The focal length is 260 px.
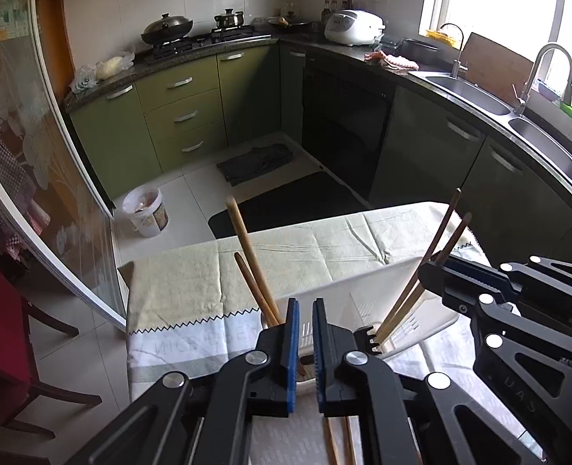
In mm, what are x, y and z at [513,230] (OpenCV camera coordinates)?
(760, -17, 640)

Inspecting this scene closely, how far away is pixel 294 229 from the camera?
42.1 cm

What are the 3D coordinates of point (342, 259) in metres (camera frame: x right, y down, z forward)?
(0.083, 0.040, 0.382)

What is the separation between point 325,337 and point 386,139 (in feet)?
3.65

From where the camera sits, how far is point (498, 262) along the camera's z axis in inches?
29.22

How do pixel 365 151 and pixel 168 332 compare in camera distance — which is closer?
pixel 168 332

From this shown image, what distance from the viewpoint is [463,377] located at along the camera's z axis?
25.2 centimetres

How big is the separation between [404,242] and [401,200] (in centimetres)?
80.6

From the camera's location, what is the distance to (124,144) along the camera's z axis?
125.6 cm

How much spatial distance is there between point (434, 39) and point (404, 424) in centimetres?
163.0

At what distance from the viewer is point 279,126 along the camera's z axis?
5.874ft

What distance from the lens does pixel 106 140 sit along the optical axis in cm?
116.3

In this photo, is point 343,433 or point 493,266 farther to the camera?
point 493,266

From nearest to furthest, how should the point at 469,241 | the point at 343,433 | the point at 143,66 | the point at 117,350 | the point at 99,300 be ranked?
the point at 343,433 < the point at 469,241 < the point at 99,300 < the point at 117,350 < the point at 143,66

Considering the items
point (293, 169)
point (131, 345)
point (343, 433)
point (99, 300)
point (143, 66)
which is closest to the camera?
point (343, 433)

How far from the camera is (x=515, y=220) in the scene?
622mm

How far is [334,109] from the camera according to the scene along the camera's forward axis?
121.4 cm

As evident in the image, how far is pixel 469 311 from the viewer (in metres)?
0.10

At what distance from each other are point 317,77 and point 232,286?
122.6 cm

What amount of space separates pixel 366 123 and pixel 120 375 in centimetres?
157.2

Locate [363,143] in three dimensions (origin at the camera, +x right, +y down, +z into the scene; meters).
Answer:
(0.362, -0.425, 1.160)

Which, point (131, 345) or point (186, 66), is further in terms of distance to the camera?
point (186, 66)

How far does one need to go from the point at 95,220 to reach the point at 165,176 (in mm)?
598
